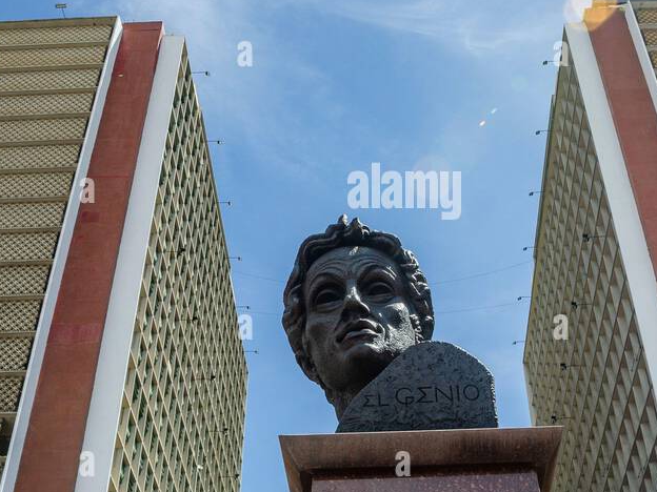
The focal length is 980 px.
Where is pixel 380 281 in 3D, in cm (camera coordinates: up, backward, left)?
(-43, -1183, -64)

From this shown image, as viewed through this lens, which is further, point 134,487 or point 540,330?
point 540,330

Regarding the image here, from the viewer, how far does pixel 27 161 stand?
41.5 m

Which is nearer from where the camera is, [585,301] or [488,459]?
[488,459]

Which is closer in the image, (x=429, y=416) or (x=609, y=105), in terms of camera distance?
(x=429, y=416)

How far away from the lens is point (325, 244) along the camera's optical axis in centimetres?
1261

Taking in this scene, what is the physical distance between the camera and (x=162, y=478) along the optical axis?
4022 centimetres

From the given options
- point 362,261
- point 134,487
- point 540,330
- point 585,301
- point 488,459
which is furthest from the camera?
point 540,330

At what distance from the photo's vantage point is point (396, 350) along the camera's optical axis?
11049mm

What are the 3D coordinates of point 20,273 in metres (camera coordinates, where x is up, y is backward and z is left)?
(-1.02, -36.78, 11.24)

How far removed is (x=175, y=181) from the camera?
45.0 meters

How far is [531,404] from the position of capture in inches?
2479

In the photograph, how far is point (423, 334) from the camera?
39.5ft

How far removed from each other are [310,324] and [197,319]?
38012 millimetres

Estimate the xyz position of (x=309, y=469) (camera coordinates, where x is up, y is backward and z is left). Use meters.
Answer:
(-2.00, -8.77, 0.17)

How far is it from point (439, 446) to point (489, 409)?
1.14m

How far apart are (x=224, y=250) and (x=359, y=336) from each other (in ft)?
159

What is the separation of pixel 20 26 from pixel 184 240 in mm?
13374

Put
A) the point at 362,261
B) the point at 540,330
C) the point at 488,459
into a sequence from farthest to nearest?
the point at 540,330
the point at 362,261
the point at 488,459

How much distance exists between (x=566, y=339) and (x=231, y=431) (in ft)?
73.3

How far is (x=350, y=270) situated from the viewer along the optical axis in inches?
463

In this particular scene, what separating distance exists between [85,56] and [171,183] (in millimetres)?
7409

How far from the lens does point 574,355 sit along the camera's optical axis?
46.5 meters
